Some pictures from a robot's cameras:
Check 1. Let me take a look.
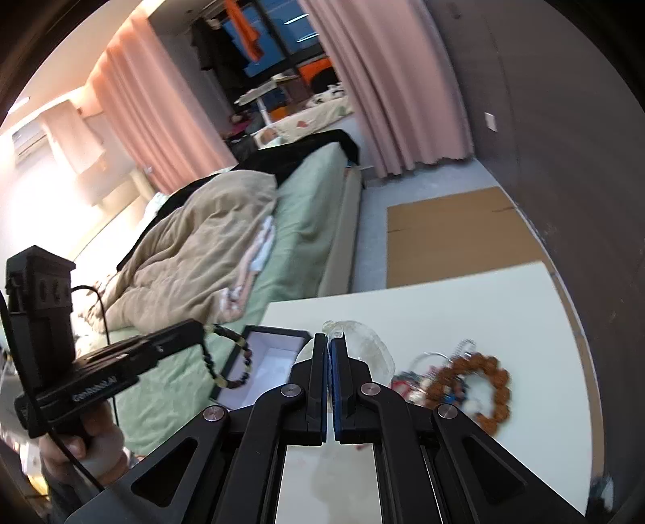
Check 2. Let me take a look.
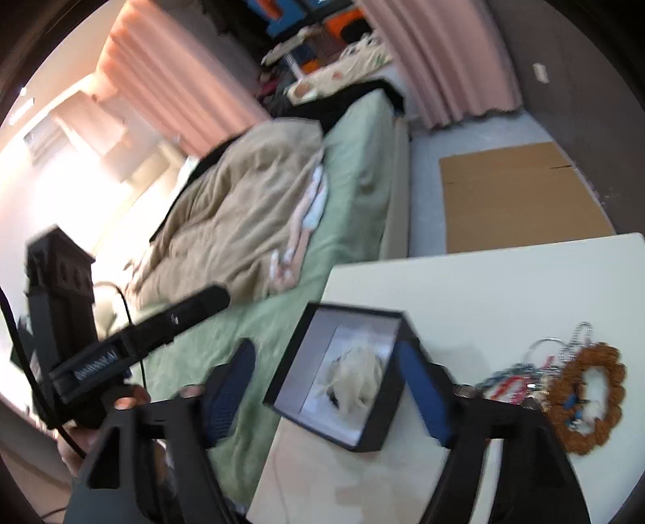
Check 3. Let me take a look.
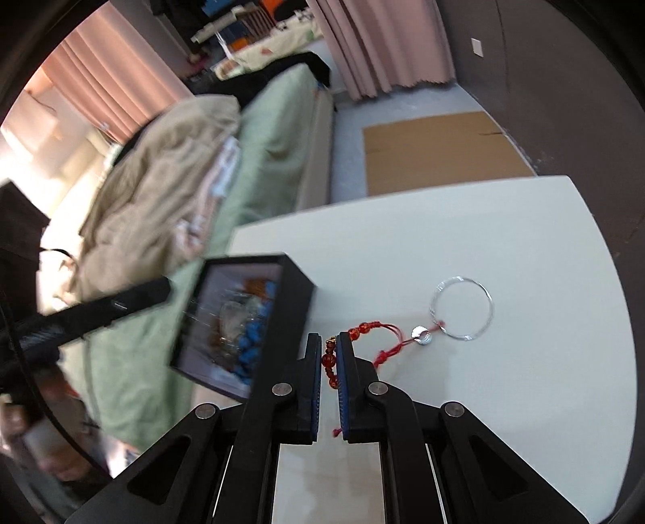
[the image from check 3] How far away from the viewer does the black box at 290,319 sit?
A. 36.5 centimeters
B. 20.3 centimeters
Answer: B. 20.3 centimeters
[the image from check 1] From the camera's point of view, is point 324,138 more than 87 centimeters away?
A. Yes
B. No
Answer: A. Yes
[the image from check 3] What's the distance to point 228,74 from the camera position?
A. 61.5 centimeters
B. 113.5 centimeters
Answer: B. 113.5 centimeters
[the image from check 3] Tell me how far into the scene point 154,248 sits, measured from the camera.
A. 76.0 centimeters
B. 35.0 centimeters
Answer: B. 35.0 centimeters
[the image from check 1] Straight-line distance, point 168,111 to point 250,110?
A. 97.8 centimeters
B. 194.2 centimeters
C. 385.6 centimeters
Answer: A. 97.8 centimeters
